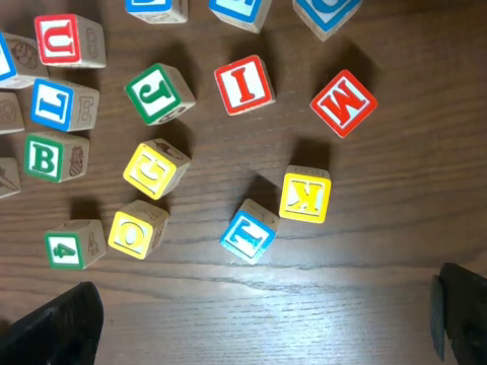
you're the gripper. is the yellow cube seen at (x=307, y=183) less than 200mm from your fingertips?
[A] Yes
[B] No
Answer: A
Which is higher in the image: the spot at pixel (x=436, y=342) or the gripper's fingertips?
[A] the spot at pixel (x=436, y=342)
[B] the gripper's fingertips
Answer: B
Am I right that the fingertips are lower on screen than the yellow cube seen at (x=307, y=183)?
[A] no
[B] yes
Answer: B
